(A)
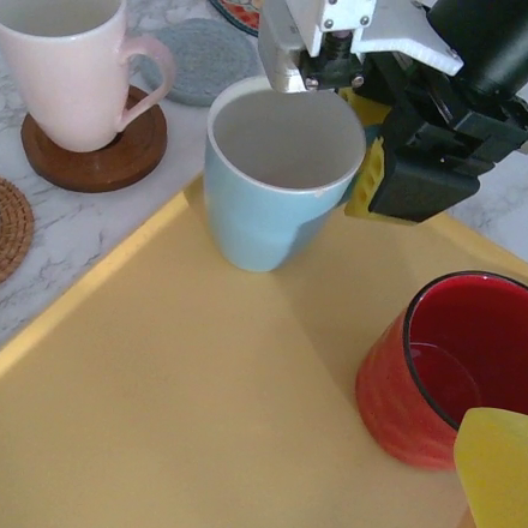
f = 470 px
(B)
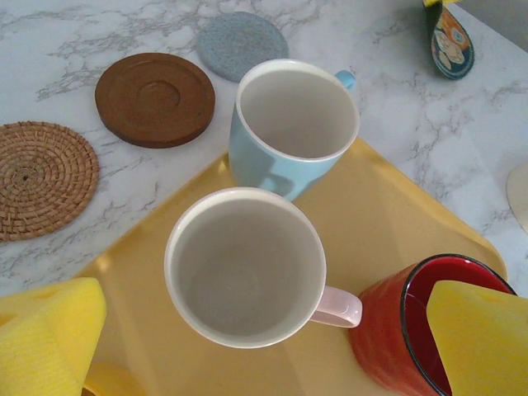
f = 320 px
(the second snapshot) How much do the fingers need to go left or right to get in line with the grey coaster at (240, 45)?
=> Around 3.2 cm to the left.
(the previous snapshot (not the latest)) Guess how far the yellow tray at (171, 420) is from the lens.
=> Somewhere near 27.2 cm.
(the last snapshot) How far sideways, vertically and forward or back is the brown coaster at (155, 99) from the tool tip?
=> It needs 10.8 cm to the left, 0.2 cm up and 24.4 cm forward.
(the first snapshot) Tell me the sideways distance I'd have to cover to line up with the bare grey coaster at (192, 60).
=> Should be 2.8 cm to the left.
